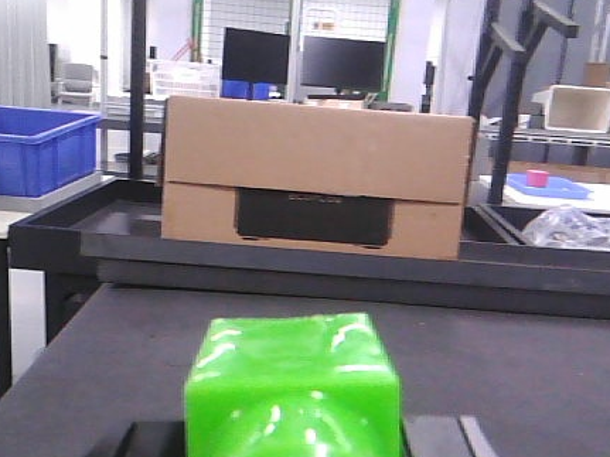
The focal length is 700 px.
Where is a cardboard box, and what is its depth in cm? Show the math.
Position in the image: (261, 173)
Edges: (165, 166), (464, 189)
Apparent span = sqrt((464 - 165)^2 + (189 - 166)^2) = 300 px
Real span ≈ 44.4 cm
Depth = focal length * real span / apparent span = 700 * 44.4 / 300 = 103.6 cm
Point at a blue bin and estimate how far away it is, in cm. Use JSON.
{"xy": [27, 152], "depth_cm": 157.1}
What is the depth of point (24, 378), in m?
0.758
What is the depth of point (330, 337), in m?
0.109
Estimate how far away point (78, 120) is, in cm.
181.1
